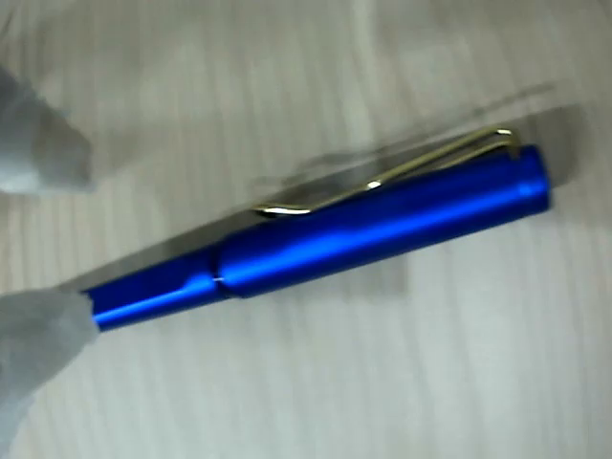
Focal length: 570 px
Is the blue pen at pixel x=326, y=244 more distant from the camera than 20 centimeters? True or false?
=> false
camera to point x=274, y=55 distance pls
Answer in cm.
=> I'd estimate 11 centimeters.
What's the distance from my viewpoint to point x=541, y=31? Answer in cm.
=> Roughly 10 centimeters.
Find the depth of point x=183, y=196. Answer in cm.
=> 12 centimeters or so.
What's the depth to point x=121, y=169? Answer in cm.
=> Approximately 13 centimeters.
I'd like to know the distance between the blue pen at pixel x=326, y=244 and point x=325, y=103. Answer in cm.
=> Estimated: 3 centimeters.
